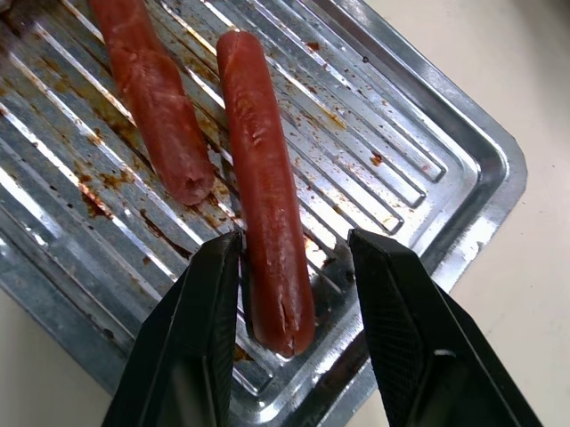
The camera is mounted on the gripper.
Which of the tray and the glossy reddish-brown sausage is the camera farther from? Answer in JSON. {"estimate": "tray"}
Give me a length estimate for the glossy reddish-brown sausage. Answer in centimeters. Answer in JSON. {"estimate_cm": 10.3}
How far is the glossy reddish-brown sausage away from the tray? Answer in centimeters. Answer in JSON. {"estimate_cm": 7.9}
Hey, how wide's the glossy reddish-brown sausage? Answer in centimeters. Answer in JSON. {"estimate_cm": 1.7}
